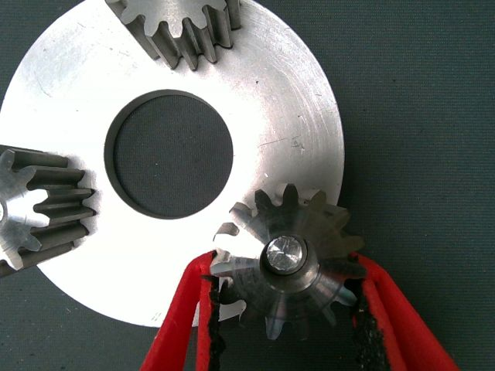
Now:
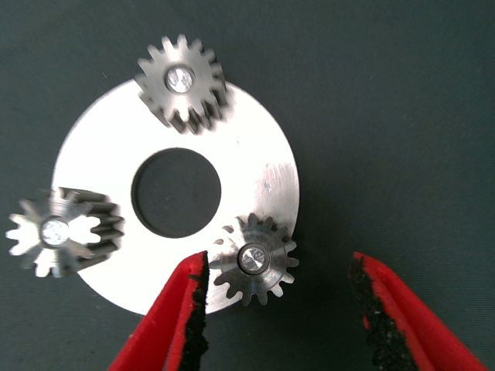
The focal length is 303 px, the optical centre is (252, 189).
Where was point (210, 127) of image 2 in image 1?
[217, 61]
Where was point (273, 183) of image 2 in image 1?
[307, 142]
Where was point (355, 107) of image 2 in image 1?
[423, 33]
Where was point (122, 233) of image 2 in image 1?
[96, 212]
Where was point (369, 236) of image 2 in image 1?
[436, 217]
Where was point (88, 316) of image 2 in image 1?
[56, 321]
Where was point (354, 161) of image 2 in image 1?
[420, 113]
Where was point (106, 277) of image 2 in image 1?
[75, 271]
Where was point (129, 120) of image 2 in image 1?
[100, 51]
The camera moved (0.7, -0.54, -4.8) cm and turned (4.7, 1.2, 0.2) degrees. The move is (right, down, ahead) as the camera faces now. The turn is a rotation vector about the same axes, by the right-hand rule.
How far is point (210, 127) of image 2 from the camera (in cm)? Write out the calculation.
In image 1: (217, 61)
Lens distortion: small
Without the rotation = (217, 61) rotated by (-4.7, -1.2, -0.2) degrees = (211, 89)
Disparity in y = 89 - 127 = -38 px
Pixels from centre = 89 - 189 = -100 px
Depth = (focal length · move down - pixels from centre · move ahead) / disparity = (303 · (-0.54) - (-100) · (-4.8)) / (-38) = (-163.62 - 480) / (-38) = -643.62 / (-38) = 16.9 cm
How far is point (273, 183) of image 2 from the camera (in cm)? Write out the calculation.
In image 1: (307, 142)
Lens distortion: small
Without the rotation = (307, 142) rotated by (-4.7, -1.2, -0.2) degrees = (300, 167)
Disparity in x = 300 - 273 = 27 px
Pixels from centre = 300 - 252 = 48 px
Depth = (focal length · move right - pixels from centre · move ahead) / disparity = (303 · 0.7 - 48 · (-4.8)) / 27 = (212.1 - (-230.4)) / 27 = 442.5 / 27 = 16.4 cm
